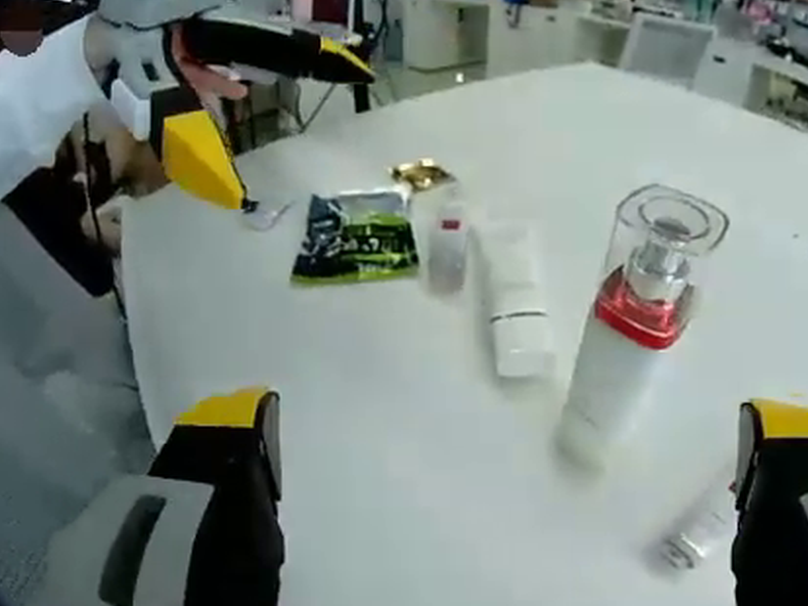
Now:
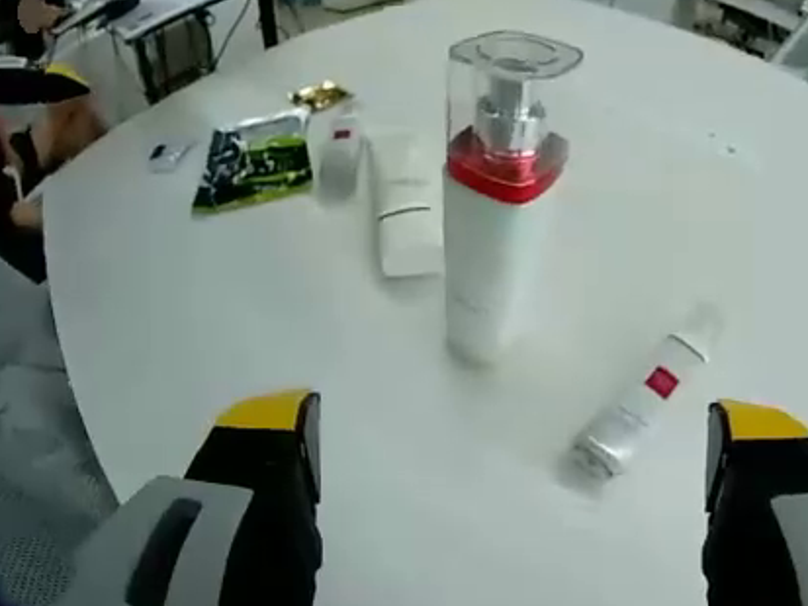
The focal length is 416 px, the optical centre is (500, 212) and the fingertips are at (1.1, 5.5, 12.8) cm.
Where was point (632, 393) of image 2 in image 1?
[717, 496]
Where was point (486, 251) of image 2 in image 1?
[620, 380]
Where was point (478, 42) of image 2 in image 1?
[638, 201]
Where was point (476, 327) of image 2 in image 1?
[593, 438]
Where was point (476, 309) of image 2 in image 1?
[596, 425]
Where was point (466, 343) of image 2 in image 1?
[579, 448]
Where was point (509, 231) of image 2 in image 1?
[644, 370]
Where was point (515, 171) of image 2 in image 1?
[656, 319]
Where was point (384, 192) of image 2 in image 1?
[496, 291]
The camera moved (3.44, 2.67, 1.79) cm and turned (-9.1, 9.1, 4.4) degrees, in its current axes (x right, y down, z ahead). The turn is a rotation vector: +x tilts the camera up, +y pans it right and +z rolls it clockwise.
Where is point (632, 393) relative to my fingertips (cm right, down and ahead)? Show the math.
In image 1: (717, 496)
Lens distortion: too large to triangulate
Estimated depth: about 18.3 cm
Right of the camera: about 6.5 cm
Down from the camera: about 8.9 cm
Offset = (right, down, depth) - fingertips = (6.5, 8.9, 18.3) - (1.1, 5.5, 12.8) = (5.4, 3.4, 5.5) cm
Is that point where the fingertips would close? no
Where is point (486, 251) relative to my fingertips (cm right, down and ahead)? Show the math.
In image 1: (620, 380)
Lens distortion: too large to triangulate
Estimated depth: about 16.0 cm
Right of the camera = (x - centre x) * depth / focal length = (486 - 500) * 16.0 / 416 = -0.5 cm
Down from the camera = (y - centre y) * depth / focal length = (251 - 212) * 16.0 / 416 = 1.5 cm
Offset = (right, down, depth) - fingertips = (-0.5, 1.5, 16.0) - (1.1, 5.5, 12.8) = (-1.6, -4.0, 3.2) cm
Is that point where the fingertips would close? no
